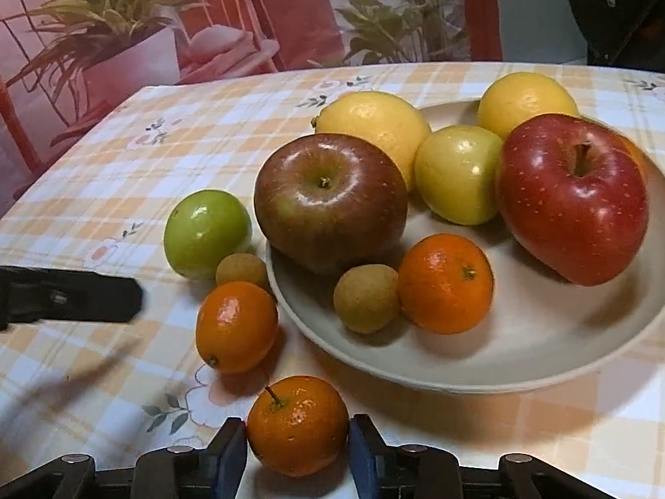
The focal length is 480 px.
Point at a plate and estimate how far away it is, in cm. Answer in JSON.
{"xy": [546, 331], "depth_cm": 17.0}
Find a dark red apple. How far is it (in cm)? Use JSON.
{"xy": [571, 179], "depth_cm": 14.3}
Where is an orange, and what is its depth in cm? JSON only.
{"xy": [446, 281], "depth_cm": 16.4}
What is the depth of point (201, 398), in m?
0.210
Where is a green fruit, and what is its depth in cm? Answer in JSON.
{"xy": [210, 223], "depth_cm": 23.2}
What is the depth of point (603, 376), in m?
0.152
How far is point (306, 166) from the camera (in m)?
0.188
